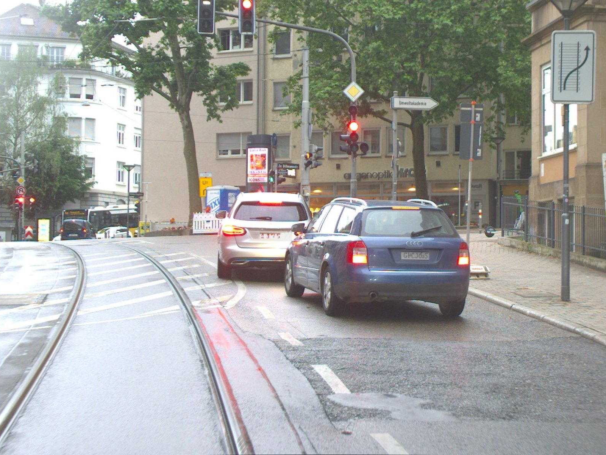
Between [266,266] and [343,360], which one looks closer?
[343,360]

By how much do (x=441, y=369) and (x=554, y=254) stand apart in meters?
16.9

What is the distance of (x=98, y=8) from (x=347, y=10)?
1291cm

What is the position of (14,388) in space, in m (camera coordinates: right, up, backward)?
(-2.20, -1.22, -9.92)

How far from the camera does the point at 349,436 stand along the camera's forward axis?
27.0 ft

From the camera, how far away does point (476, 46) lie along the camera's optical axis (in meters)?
56.6

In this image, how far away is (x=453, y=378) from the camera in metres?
10.9

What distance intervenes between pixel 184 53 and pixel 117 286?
1756 inches

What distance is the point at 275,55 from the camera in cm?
7346

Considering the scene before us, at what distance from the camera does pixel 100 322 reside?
47.7ft

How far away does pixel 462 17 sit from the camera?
51.7 metres

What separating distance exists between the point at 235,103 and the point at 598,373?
209 feet

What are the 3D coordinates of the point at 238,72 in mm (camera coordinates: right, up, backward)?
(-3177, 7584, -64158)

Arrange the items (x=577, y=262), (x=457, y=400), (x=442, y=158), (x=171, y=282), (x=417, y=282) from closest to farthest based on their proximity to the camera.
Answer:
(x=457, y=400) → (x=417, y=282) → (x=171, y=282) → (x=577, y=262) → (x=442, y=158)

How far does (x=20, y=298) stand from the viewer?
1750 centimetres

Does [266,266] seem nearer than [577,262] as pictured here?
Yes

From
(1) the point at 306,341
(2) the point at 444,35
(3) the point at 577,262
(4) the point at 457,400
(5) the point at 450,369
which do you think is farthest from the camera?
(2) the point at 444,35

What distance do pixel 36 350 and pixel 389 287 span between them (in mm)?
4715

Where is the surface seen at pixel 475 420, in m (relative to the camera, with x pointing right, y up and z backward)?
(1.20, -1.33, -8.99)

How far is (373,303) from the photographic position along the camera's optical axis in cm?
1562

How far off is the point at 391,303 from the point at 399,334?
1730 mm

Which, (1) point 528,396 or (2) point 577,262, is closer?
(1) point 528,396

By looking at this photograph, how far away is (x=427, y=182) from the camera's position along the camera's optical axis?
60047 millimetres
